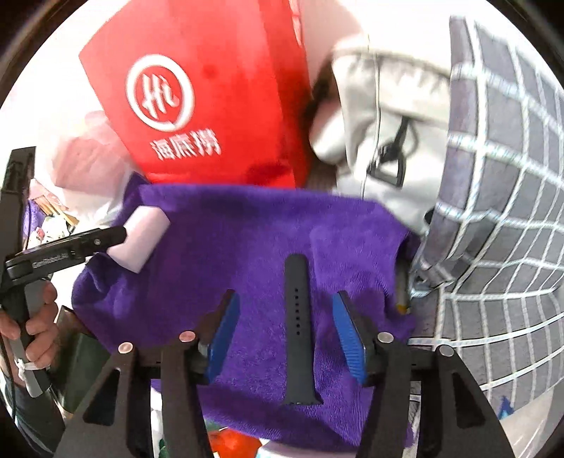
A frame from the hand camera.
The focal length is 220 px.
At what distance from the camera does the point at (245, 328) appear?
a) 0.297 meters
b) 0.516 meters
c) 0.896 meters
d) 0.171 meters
d)
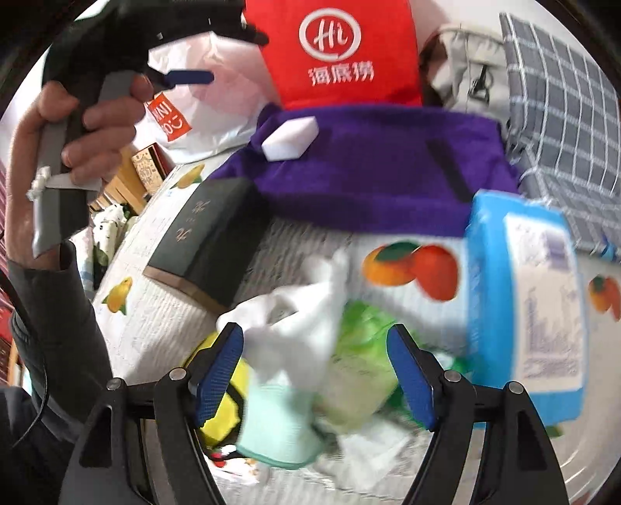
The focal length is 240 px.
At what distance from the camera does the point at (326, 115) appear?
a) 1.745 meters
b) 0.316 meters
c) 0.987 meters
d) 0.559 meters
b)
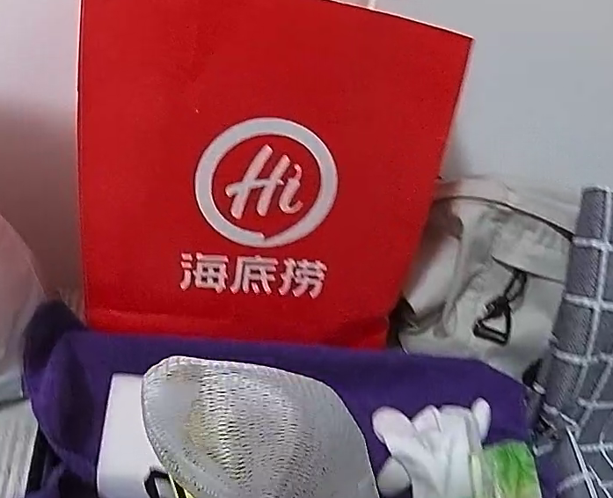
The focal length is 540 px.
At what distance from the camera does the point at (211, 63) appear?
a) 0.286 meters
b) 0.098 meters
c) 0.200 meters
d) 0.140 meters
a)
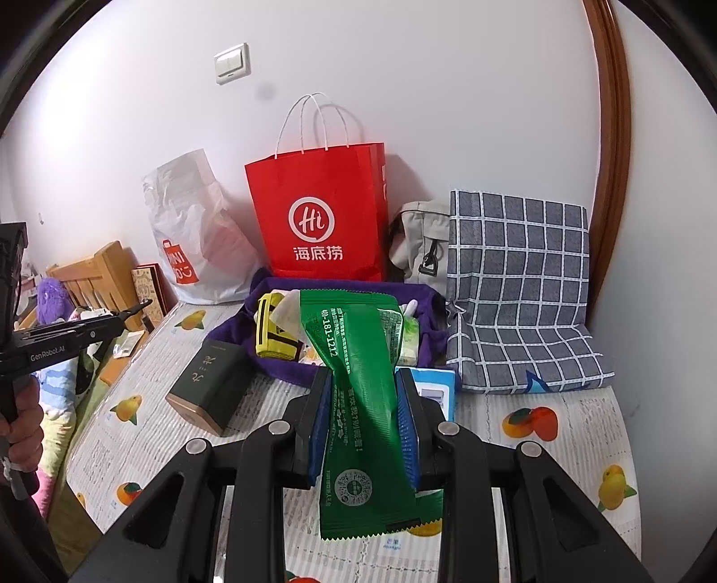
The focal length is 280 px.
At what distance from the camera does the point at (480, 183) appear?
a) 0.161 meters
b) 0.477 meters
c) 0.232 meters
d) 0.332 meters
b)
